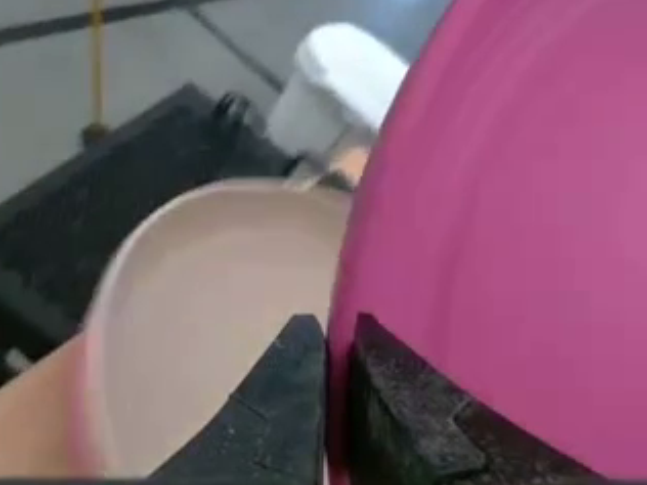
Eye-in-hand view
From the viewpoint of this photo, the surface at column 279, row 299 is 25.3 cm away.
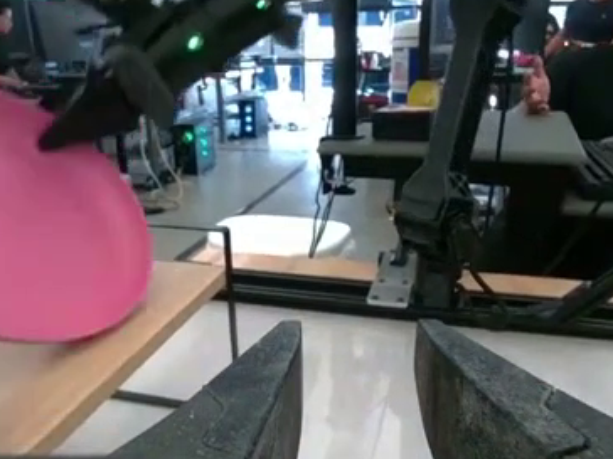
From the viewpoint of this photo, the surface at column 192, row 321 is 66.6 cm away.
